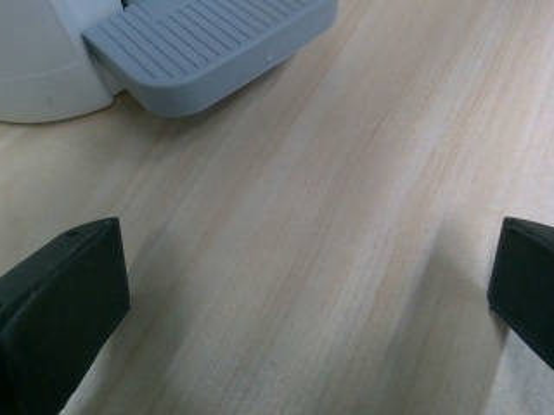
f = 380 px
Prompt: Depth order question: does pixel (317,42) come after pixel (411,268) going away from the camera? Yes or no?
Response: Yes.

Prompt: Could you tell me how far apart pixel (350,369) and pixel (454,317) really are?
Response: Approximately 3.0 centimeters.

Prompt: what depth is pixel (454,317) at
Response: Approximately 9.6 centimeters.

Prompt: which one is more distant pixel (71,315) or pixel (350,369)
Response: Pixel (350,369).

